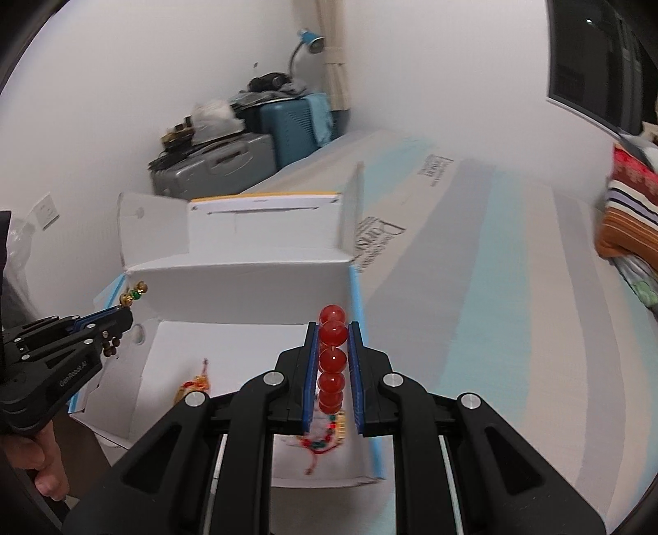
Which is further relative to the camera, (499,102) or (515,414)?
(499,102)

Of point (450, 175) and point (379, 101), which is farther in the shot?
point (379, 101)

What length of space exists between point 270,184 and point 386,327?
64.4 centimetres

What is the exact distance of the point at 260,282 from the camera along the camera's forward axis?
31.0 cm

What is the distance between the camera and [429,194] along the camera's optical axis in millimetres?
736

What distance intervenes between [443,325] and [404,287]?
99mm

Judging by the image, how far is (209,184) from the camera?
0.717m

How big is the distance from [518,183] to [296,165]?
35.78 inches

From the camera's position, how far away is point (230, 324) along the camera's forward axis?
36.7 cm

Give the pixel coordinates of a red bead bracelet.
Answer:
(332, 358)

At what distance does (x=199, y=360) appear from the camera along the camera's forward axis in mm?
316

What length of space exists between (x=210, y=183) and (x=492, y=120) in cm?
115.5

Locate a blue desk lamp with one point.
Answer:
(312, 43)

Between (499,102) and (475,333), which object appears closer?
(475,333)

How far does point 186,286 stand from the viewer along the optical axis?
30.9 cm

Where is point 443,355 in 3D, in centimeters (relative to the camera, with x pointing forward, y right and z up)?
(32.5, 15.5, -12.5)

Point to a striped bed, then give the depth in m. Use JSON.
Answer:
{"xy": [493, 288], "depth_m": 0.429}

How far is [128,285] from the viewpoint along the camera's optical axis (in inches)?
11.19

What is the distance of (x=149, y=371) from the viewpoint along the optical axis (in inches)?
11.44

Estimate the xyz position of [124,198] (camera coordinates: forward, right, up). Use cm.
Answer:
(27.7, -32.5, 10.7)
